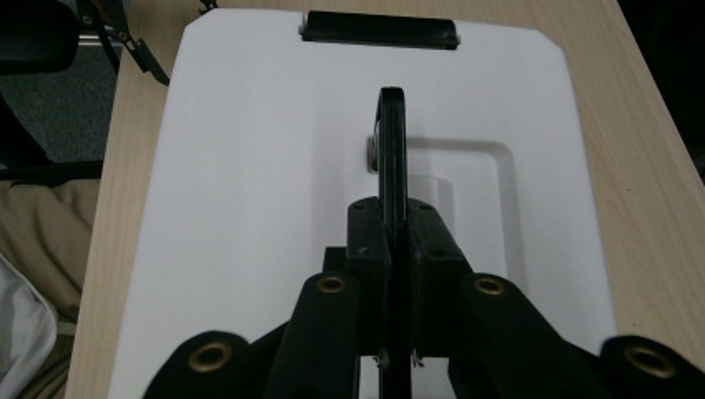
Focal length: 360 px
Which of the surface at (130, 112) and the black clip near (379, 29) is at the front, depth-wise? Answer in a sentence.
The nearer to the camera, of the surface at (130, 112) and the black clip near (379, 29), is the black clip near (379, 29).
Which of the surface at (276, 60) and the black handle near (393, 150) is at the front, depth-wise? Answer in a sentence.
The nearer to the camera, of the surface at (276, 60) and the black handle near (393, 150), is the black handle near (393, 150).
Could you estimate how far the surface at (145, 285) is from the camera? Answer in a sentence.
The distance from the camera to the surface at (145, 285) is 10.7 centimetres.
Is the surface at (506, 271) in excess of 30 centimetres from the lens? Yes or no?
No.
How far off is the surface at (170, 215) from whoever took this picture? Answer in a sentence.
The surface at (170, 215) lies at roughly 11.8 centimetres from the camera.
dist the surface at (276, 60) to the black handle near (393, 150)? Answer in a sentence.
The 3D distance between the surface at (276, 60) and the black handle near (393, 150) comes to 7.8 centimetres.
